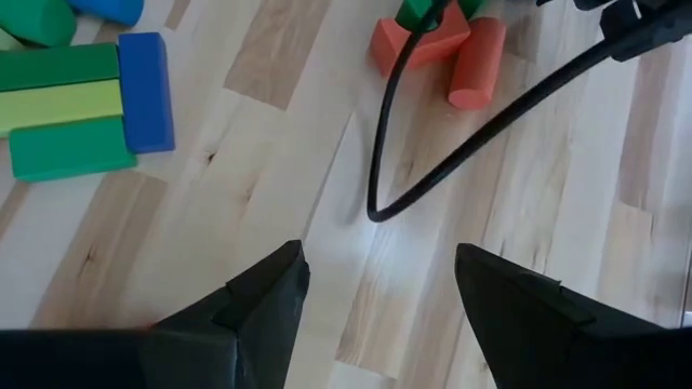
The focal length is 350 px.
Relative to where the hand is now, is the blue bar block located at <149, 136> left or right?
left

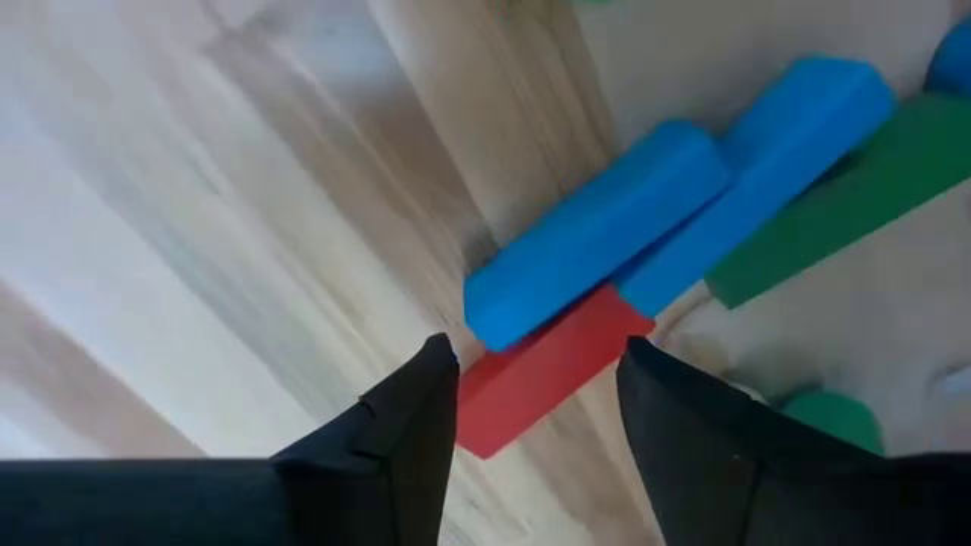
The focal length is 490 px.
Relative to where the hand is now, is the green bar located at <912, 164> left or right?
right

